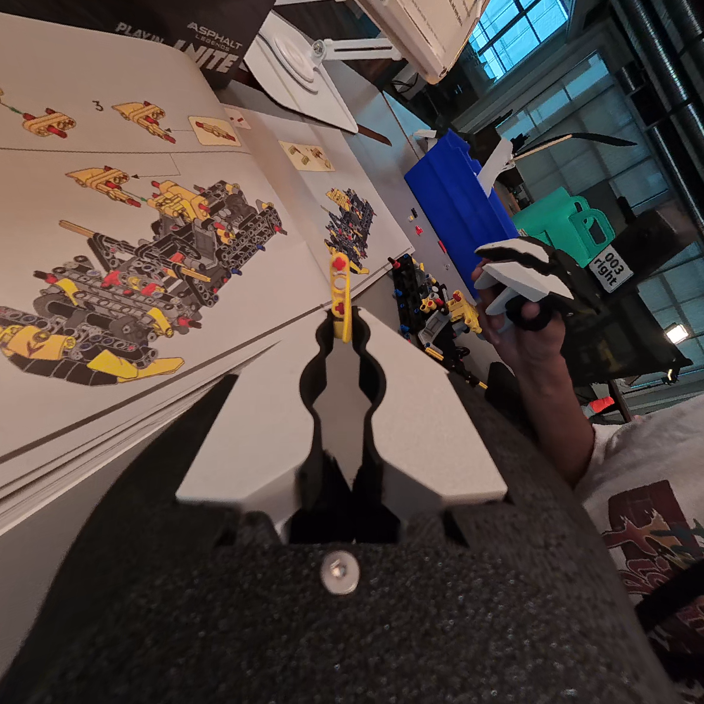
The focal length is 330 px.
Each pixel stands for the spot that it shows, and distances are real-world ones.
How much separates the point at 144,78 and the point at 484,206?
50.8 cm

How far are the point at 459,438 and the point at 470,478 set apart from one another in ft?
0.034

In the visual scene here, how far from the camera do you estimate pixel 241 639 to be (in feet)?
0.145

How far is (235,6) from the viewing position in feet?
0.712

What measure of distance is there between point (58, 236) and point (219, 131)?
4.99 inches

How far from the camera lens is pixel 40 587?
0.105 metres

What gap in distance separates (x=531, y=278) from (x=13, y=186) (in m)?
0.327

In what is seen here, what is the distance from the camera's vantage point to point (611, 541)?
0.999 feet

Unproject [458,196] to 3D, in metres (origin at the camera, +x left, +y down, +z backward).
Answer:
(-0.185, -0.269, -0.566)

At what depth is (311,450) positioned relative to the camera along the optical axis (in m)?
0.073

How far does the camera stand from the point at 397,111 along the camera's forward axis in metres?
0.796

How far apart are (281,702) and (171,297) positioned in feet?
0.543

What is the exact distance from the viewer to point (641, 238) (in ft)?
0.988

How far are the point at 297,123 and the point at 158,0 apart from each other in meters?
0.184

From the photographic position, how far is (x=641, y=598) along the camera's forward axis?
0.265 metres

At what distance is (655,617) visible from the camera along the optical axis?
0.255 metres

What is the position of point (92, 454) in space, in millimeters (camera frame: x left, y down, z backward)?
(97, 38, -125)

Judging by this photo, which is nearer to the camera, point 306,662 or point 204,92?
point 306,662

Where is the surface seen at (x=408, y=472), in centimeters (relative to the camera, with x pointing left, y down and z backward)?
(-1.2, 2.4, -6.9)
